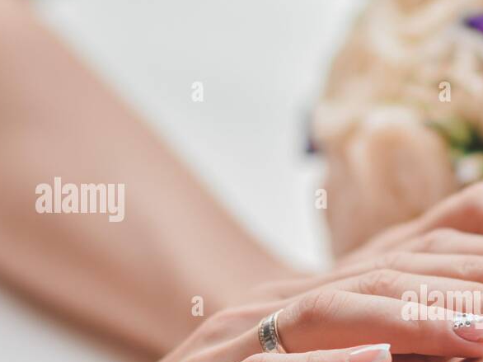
Q1. Please tell me the depth of the white rose at <385, 175> as seen from the camera. Reply in plain English.
A1. The white rose at <385, 175> appears at a camera distance of 62.0 centimetres.

